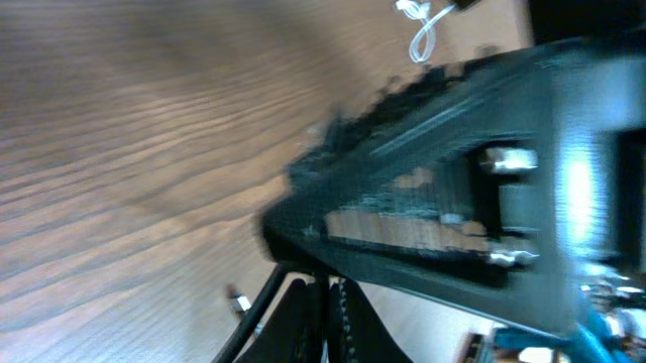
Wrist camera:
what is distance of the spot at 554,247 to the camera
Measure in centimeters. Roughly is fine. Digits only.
7
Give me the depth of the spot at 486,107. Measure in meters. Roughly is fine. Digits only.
0.07
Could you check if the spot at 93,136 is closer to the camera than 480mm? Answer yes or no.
Yes
